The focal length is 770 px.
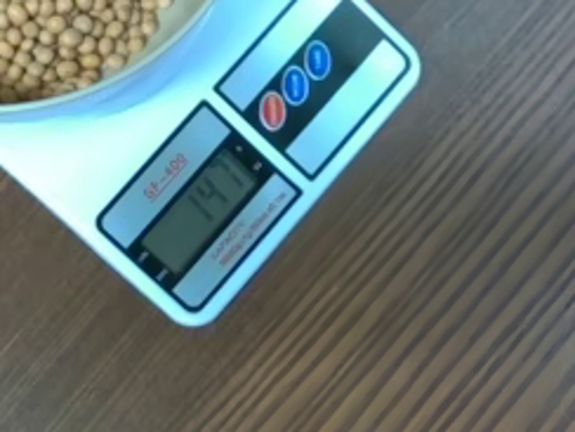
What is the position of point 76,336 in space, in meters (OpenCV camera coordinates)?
(-0.086, 0.049, 0.304)

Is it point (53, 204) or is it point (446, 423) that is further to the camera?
point (446, 423)

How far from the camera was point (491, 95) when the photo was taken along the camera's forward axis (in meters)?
0.362

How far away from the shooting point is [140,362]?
30.8 cm

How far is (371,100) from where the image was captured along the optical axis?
0.334m

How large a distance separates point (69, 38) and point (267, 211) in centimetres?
10.4

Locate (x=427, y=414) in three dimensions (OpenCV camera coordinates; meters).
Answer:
(0.056, 0.082, 0.333)

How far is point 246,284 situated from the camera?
32.4 cm

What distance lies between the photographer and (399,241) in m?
0.342

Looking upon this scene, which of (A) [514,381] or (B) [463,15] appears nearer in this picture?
(A) [514,381]

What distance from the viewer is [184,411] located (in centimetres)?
31.0

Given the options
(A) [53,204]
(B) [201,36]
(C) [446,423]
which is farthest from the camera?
(C) [446,423]

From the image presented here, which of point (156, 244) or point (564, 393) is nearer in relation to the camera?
point (156, 244)

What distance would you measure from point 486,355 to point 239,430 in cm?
10.9

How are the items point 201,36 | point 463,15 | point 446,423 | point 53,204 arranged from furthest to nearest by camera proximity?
point 463,15 > point 446,423 > point 201,36 > point 53,204

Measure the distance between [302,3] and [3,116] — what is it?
15.2 centimetres

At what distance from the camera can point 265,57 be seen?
32.0 cm

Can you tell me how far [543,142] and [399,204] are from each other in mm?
69

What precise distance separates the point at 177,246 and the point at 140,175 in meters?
0.032

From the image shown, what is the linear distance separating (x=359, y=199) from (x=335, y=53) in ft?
0.202

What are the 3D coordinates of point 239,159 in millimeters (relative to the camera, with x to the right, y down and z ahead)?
(-20, -23, 314)

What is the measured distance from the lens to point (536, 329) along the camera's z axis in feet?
1.147

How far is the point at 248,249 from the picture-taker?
31.2 cm
